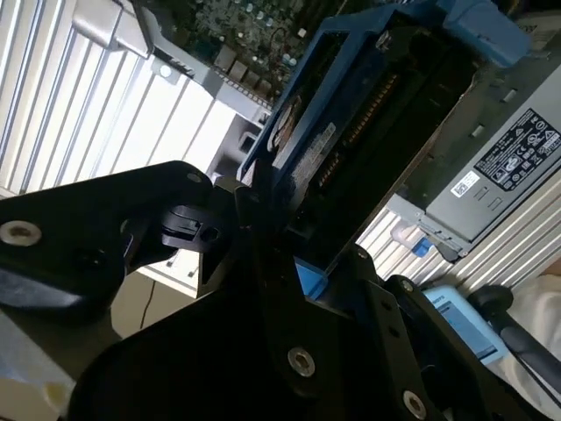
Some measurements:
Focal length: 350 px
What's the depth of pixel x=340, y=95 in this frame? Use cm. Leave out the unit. 11.9
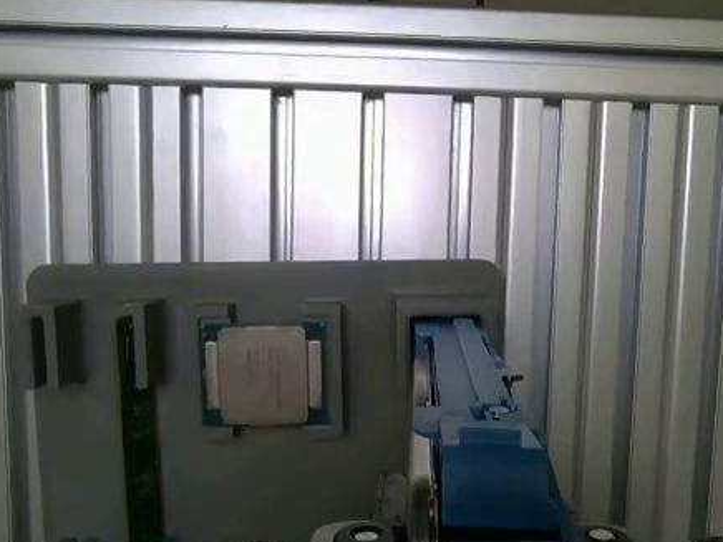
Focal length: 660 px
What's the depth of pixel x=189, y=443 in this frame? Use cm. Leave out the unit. 28.9
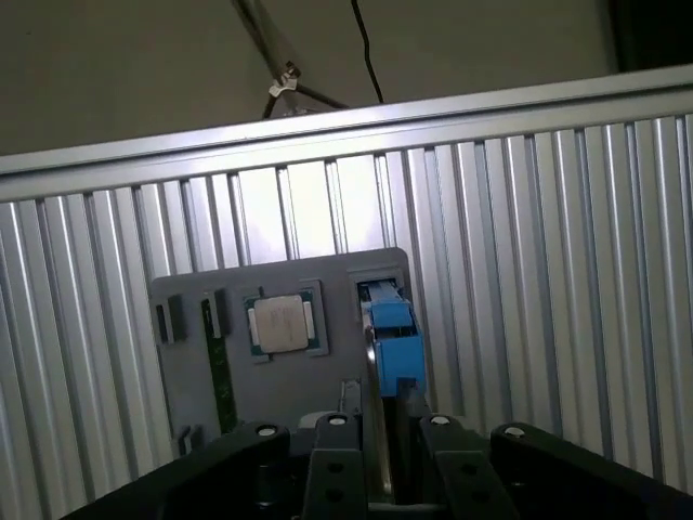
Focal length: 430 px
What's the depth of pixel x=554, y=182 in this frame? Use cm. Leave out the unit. 32.7
